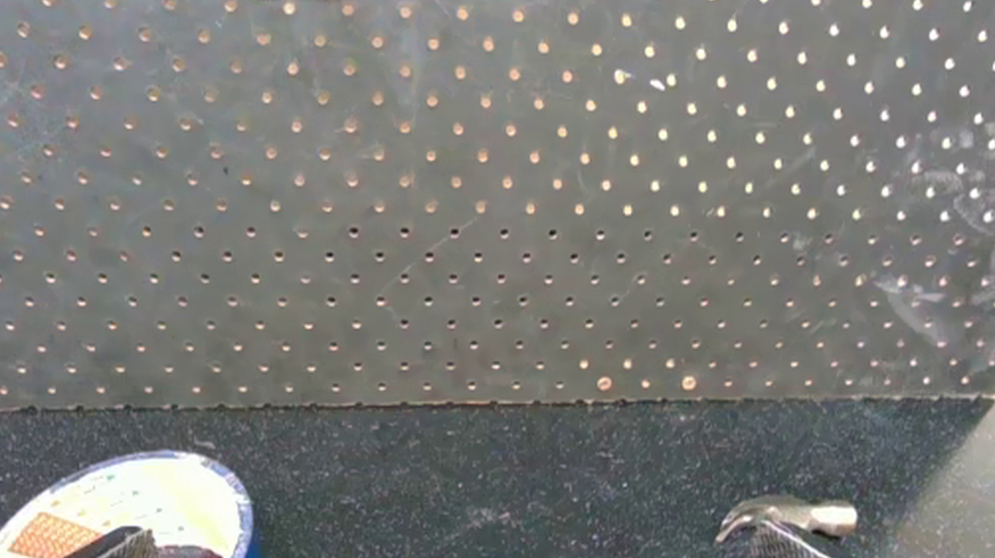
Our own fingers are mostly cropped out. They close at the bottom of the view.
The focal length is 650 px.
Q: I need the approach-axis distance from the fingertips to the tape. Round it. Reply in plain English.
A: Roughly 13 cm.
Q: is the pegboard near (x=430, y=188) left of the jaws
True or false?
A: True.
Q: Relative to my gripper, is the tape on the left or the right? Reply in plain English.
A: Left, that's it.
